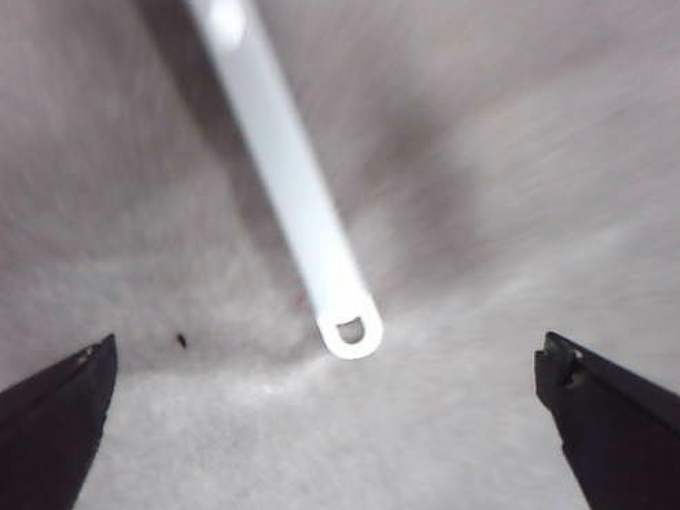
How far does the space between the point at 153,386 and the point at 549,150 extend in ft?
0.558

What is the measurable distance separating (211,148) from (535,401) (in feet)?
0.494

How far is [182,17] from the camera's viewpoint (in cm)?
22.9

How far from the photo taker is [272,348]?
221 millimetres

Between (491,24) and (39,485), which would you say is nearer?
(39,485)

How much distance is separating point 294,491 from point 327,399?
33mm

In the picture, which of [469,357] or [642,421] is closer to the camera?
[642,421]

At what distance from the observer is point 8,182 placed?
214 millimetres

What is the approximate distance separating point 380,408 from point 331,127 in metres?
0.104

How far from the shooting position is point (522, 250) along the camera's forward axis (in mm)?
238

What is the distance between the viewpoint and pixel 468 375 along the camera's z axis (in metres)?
0.231

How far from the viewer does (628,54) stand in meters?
0.252

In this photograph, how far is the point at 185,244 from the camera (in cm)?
22.0

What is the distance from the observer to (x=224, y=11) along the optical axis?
8.55 inches

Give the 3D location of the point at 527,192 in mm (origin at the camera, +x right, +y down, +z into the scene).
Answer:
(72, -24, 240)

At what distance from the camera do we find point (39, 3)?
223mm

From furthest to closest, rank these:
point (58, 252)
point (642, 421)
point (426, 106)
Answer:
point (426, 106) > point (58, 252) > point (642, 421)

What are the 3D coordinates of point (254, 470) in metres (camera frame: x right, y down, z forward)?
(-0.029, 0.074, 0.217)

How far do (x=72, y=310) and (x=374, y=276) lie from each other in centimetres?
10.5

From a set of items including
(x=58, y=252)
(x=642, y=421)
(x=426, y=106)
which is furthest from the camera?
(x=426, y=106)

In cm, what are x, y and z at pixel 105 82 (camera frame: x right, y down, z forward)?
(-8.4, -6.2, 22.2)

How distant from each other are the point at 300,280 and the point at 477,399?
7.8cm
